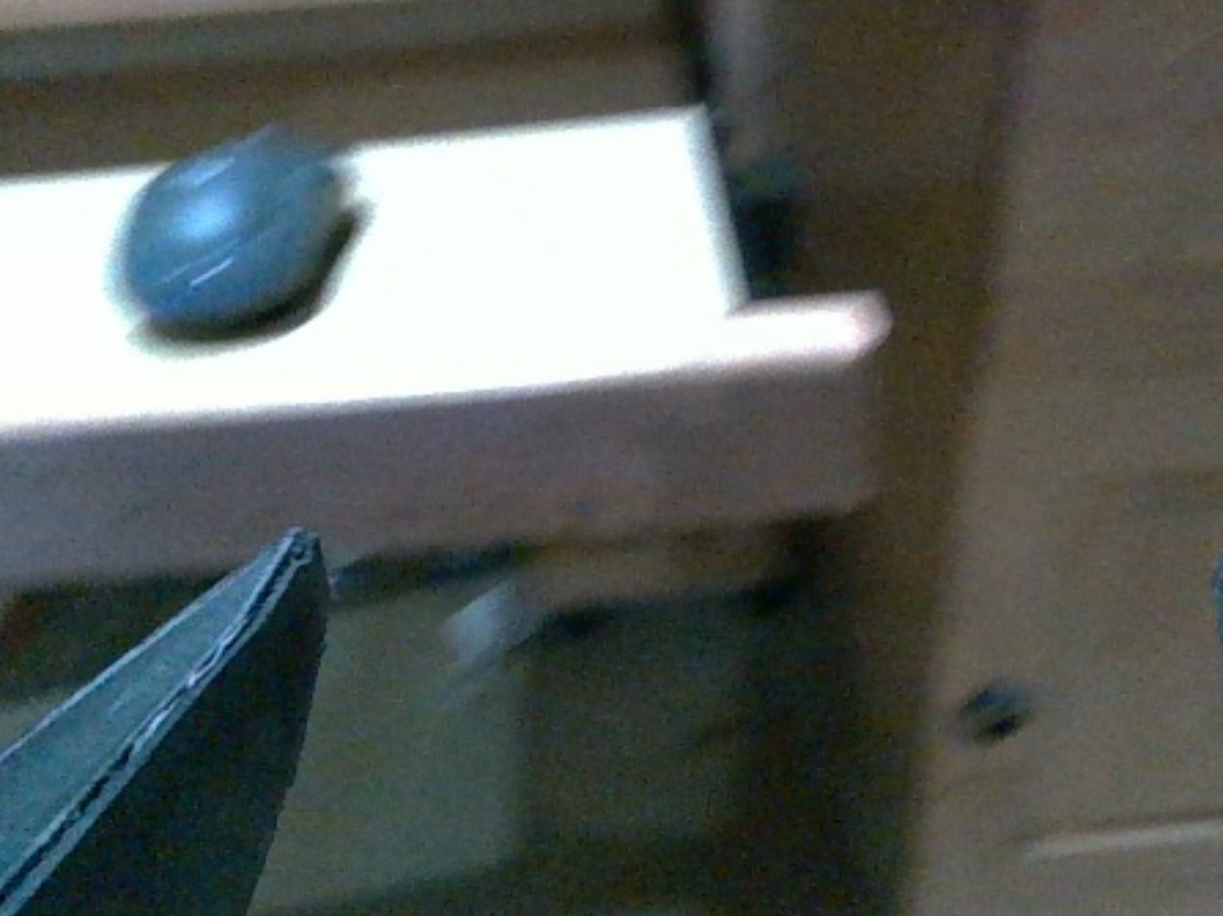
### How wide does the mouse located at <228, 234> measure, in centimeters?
6.6

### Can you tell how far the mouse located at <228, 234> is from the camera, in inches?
11.1

